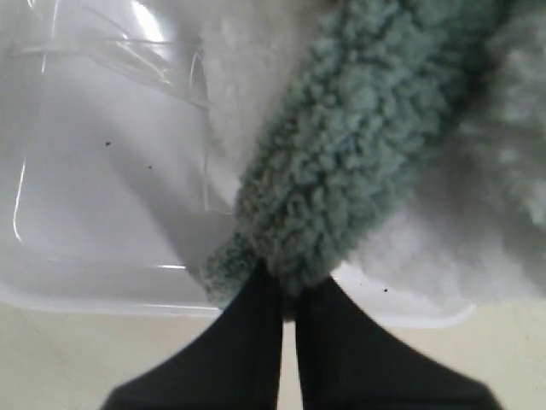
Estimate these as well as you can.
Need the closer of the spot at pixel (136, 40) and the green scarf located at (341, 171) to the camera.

green scarf located at (341, 171)

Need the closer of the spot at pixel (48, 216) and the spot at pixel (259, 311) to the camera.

spot at pixel (259, 311)

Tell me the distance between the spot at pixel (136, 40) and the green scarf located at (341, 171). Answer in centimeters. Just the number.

11.2

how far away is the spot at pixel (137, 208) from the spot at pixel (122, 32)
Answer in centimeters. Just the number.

7.0

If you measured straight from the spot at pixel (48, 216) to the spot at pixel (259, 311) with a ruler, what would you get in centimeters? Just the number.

11.9

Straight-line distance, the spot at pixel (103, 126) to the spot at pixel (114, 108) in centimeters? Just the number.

0.9

